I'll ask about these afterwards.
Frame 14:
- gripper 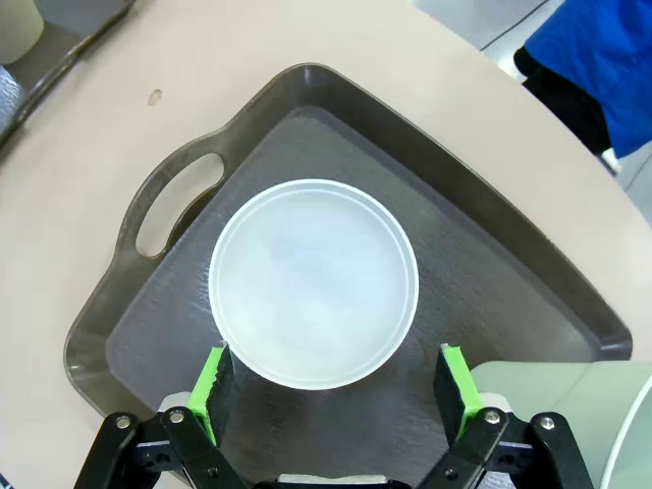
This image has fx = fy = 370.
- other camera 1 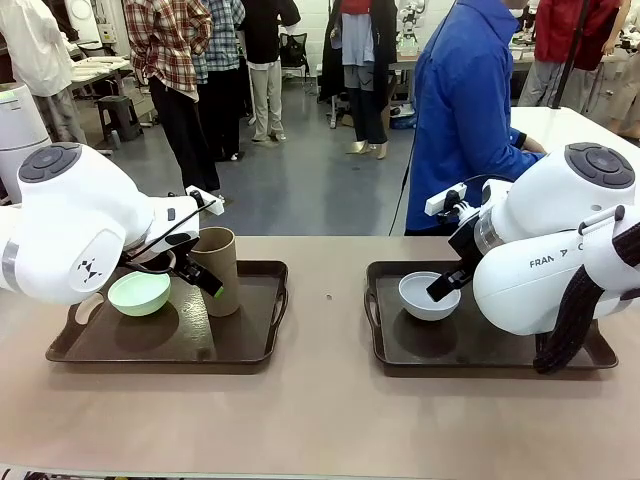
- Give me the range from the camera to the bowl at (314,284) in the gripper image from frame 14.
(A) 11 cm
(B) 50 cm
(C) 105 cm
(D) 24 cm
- (D) 24 cm
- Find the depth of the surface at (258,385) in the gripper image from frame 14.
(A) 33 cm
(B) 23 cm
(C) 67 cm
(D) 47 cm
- (B) 23 cm
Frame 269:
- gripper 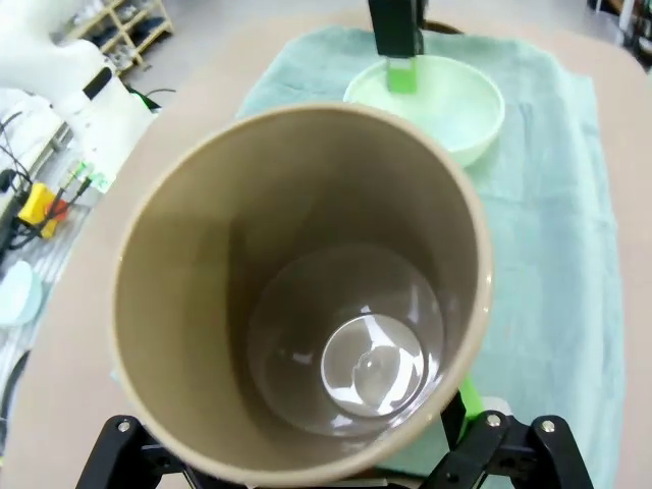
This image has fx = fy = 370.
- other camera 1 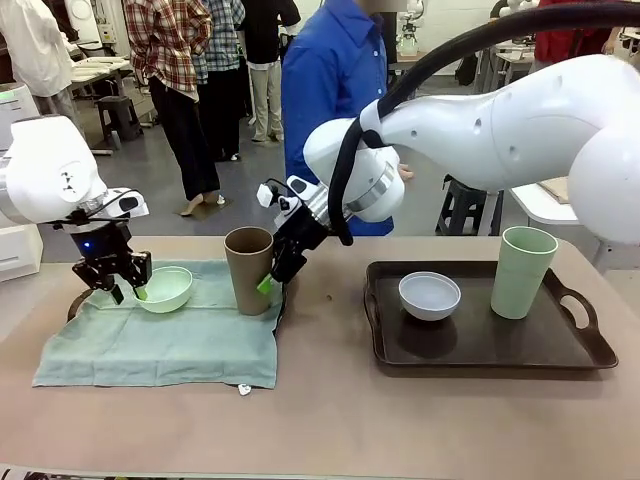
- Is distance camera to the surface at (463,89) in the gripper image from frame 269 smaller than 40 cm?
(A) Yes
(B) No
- (A) Yes
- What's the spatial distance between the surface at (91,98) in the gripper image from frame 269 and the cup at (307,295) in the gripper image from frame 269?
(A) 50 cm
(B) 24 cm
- (A) 50 cm
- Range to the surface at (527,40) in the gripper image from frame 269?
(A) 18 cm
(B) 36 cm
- (B) 36 cm
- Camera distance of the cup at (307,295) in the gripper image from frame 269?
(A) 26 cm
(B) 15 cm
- (B) 15 cm
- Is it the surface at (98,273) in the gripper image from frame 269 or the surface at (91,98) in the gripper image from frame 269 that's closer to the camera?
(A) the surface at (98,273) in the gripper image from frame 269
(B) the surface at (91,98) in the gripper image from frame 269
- (A) the surface at (98,273) in the gripper image from frame 269
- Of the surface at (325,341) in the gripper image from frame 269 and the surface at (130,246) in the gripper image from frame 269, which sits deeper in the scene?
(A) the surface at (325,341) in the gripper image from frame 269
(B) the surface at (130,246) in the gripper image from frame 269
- (A) the surface at (325,341) in the gripper image from frame 269
